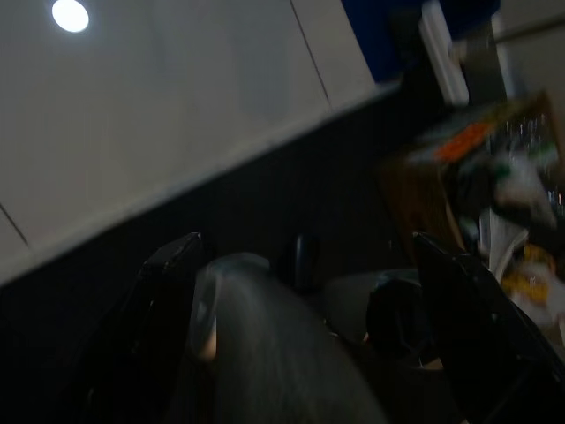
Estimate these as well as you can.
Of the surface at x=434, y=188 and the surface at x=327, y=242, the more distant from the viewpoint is the surface at x=327, y=242.
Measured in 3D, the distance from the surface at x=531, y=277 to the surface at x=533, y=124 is 11 inches.
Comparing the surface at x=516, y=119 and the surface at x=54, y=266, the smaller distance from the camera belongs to the surface at x=54, y=266.
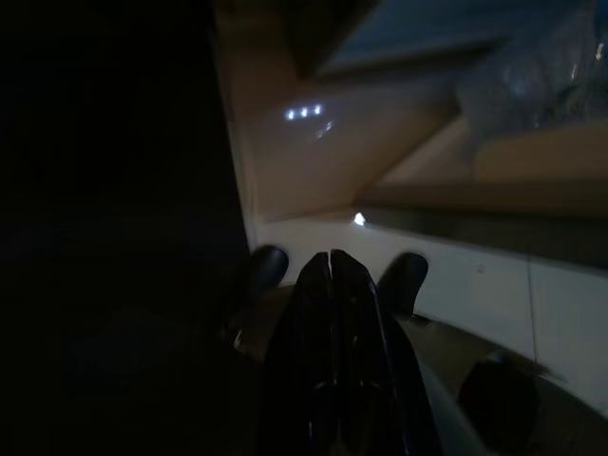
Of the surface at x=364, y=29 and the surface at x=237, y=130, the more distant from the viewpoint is the surface at x=237, y=130.
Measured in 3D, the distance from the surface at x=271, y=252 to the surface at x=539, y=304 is 23 inches.
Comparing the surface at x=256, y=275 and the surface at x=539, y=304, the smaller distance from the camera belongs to the surface at x=256, y=275.
